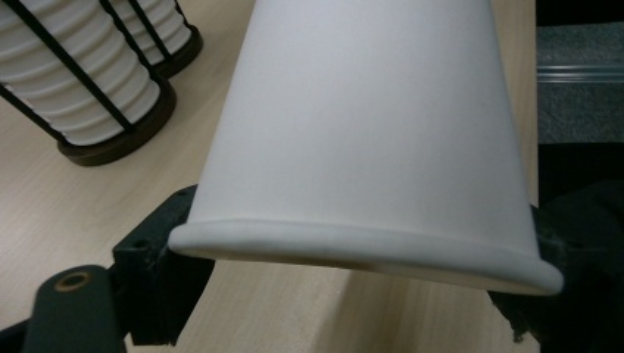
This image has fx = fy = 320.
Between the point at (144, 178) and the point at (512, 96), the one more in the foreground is the point at (512, 96).
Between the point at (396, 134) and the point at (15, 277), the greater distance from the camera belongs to the point at (15, 277).
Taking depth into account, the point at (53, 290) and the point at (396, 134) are 6.9 cm apart.
